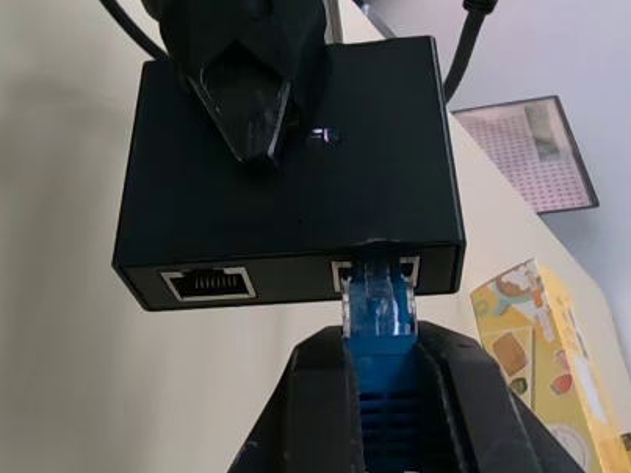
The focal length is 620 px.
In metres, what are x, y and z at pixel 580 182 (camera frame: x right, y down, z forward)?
(0.391, -0.079, 0.919)

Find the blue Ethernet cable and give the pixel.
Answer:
(381,384)

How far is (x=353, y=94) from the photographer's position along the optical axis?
12.3 centimetres

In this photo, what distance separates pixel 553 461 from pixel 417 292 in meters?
0.054

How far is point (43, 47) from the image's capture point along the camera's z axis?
0.259 metres

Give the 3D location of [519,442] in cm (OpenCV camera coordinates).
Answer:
(2.2, 2.2, 6.5)

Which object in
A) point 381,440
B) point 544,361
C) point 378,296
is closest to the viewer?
point 381,440

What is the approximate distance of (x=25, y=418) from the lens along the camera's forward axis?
0.571 feet

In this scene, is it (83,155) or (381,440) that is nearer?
(381,440)

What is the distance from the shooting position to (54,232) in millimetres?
215

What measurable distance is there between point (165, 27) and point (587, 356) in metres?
0.409

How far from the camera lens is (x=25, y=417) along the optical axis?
174 millimetres

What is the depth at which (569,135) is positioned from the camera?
101.9 cm

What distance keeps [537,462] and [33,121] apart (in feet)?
0.734

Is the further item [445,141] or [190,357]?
[190,357]

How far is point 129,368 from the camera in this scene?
0.209m

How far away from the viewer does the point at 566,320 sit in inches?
17.40
